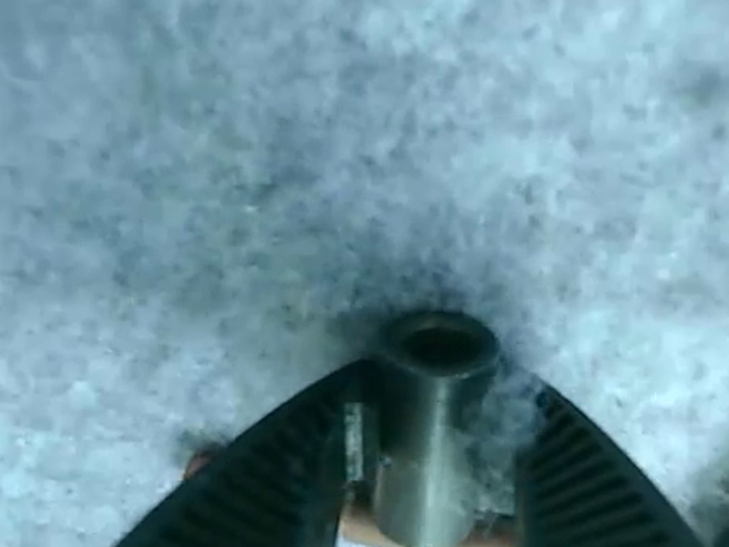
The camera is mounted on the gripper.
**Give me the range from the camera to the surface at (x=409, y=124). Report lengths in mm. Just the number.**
100

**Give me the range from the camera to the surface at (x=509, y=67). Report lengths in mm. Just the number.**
95

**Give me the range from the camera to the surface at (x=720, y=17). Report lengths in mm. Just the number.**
87

